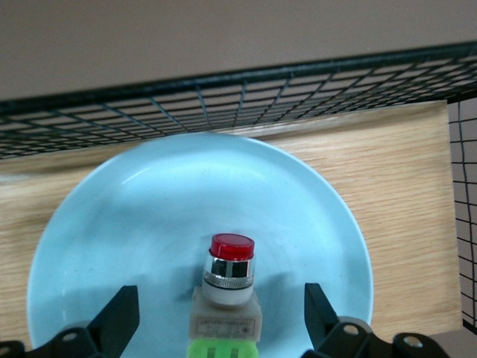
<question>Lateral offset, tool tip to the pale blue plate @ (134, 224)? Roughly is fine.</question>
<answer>5 centimetres left.</answer>
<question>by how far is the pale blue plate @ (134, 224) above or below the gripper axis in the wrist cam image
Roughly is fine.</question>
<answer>4 centimetres up.</answer>
